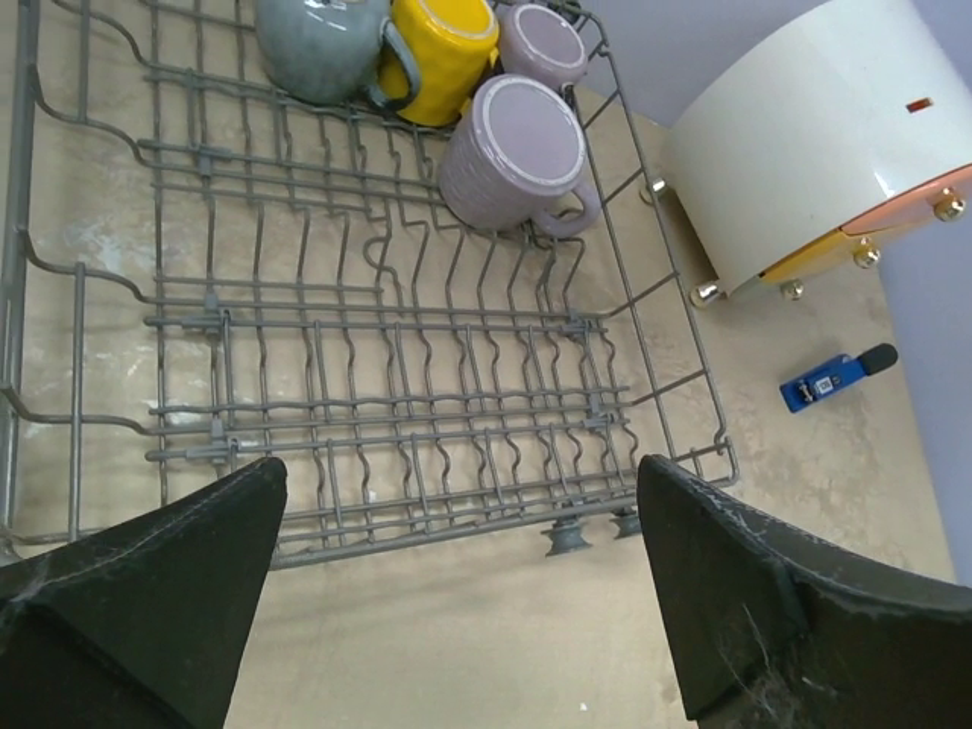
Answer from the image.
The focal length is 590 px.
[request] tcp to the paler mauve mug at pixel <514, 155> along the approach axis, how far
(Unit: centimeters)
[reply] about 32.5 centimeters
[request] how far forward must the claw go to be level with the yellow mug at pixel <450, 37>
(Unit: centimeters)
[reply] about 39.8 centimeters
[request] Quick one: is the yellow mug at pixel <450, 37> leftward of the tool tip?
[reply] yes
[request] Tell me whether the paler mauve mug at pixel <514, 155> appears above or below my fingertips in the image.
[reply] above
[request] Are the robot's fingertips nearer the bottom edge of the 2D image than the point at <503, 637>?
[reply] no
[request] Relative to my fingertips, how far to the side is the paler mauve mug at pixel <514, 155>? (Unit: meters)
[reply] right: 0.025 meters
